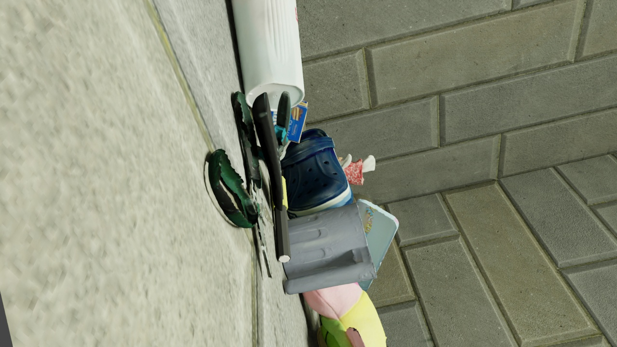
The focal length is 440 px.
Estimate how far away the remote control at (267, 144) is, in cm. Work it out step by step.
Edges: (258, 97), (282, 207)
Actual size across the view ≈ 12.4 cm
Size in pixels = √((282 - 258)² + (207 - 97)²) = 113 px
Distance = focal length × actual size / size in pixels = 440 × 12.4 / 113 = 48.3 cm
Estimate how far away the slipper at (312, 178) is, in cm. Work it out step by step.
Edges: (304, 131), (324, 210)
Actual size across the view ≈ 12.9 cm
Size in pixels = √((324 - 304)² + (210 - 131)²) = 81 px
Distance = focal length × actual size / size in pixels = 440 × 12.9 / 81 = 70.1 cm
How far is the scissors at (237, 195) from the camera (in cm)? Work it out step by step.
Edges: (236, 92), (271, 277)
Actual size across the view ≈ 16.5 cm
Size in pixels = √((271 - 236)² + (277 - 92)²) = 188 px
Distance = focal length × actual size / size in pixels = 440 × 16.5 / 188 = 38.6 cm
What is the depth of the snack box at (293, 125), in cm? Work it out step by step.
Edges: (299, 103), (299, 142)
Actual size across the view ≈ 6.3 cm
Size in pixels = 142 - 103 = 39 px
Distance = focal length × actual size / size in pixels = 440 × 6.3 / 39 = 71.1 cm
